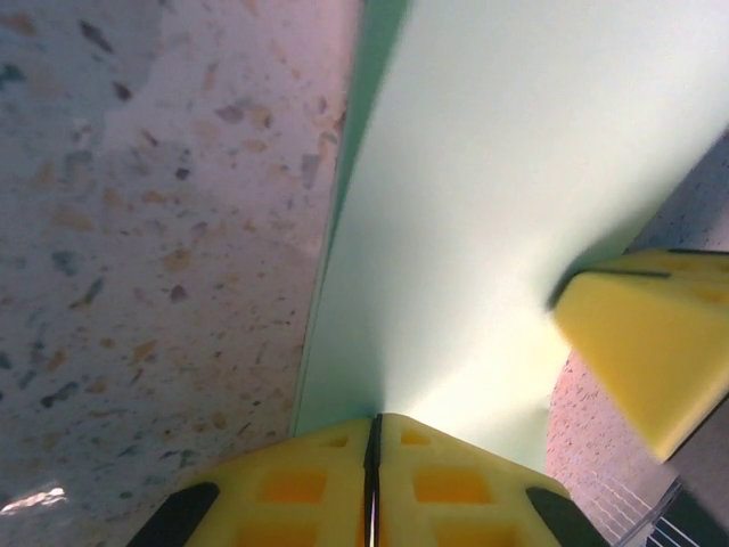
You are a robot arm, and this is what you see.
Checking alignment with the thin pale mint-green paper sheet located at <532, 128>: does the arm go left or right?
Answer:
right
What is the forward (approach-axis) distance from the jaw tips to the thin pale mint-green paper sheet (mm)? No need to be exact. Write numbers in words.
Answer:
fifteen millimetres
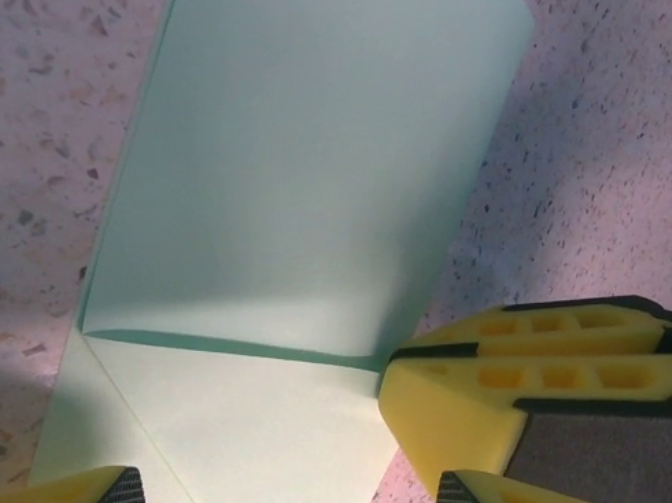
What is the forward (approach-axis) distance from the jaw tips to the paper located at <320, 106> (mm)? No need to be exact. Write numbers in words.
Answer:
forty-four millimetres
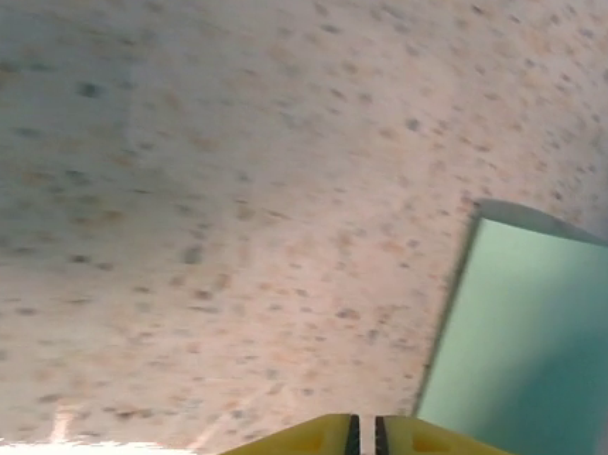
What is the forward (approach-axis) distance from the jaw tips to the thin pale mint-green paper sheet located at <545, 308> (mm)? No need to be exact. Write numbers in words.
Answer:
eighty-five millimetres
